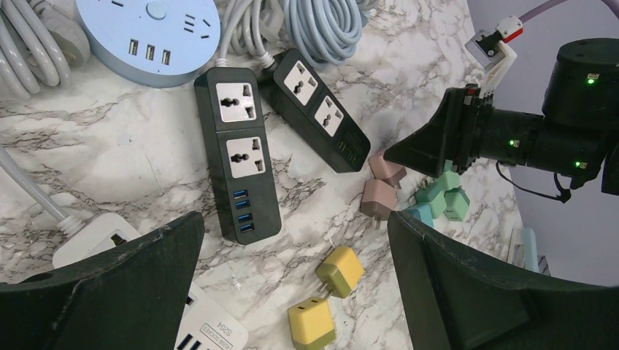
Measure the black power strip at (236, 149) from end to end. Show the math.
Physical size ≈ 15.8 cm
Endpoints: (222, 68), (254, 242)
Size in pixels = √((254 - 222)² + (242 - 68)²) = 177 px
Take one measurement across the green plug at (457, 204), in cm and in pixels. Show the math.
Physical size ≈ 5.6 cm
Endpoints: (457, 188), (457, 221)
Size in pixels = 221 - 188 = 33 px
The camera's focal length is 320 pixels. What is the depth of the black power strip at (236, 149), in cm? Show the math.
Depth = focal length × physical size / size in pixels = 320 × 15.8 / 177 = 28.6 cm
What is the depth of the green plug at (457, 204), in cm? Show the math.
Depth = focal length × physical size / size in pixels = 320 × 5.6 / 33 = 54.3 cm
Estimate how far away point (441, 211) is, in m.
0.498
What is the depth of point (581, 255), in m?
0.736
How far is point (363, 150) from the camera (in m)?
0.391
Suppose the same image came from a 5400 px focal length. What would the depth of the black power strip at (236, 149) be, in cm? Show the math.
Depth = focal length × physical size / size in pixels = 5400 × 15.8 / 177 = 482.0 cm
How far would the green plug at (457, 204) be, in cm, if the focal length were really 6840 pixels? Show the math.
Depth = focal length × physical size / size in pixels = 6840 × 5.6 / 33 = 1160.7 cm
